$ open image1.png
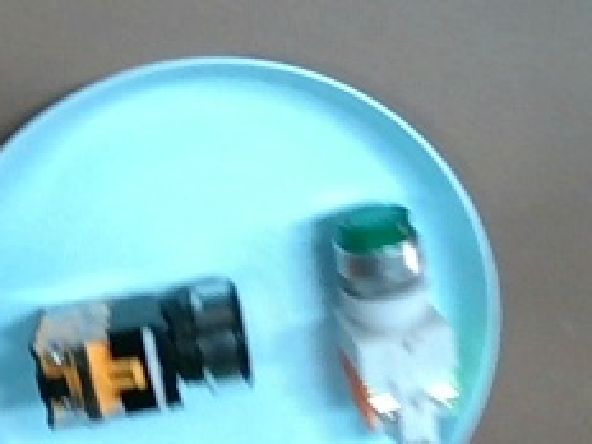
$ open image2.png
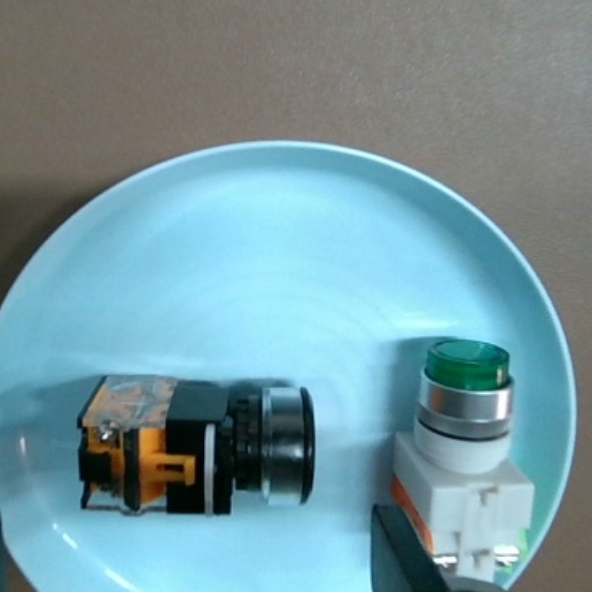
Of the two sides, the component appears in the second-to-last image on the left.
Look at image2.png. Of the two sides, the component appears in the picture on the left.
